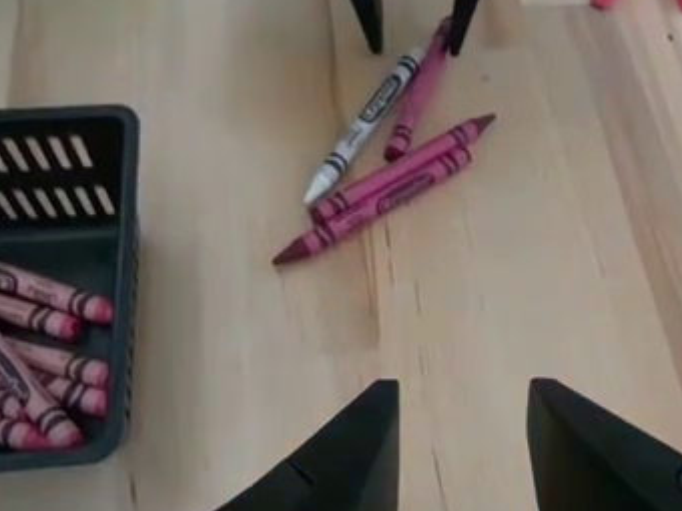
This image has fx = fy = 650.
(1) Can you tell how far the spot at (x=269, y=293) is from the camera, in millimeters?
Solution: 245mm
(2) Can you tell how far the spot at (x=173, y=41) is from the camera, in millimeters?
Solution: 301mm
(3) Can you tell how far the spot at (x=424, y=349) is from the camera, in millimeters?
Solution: 235mm
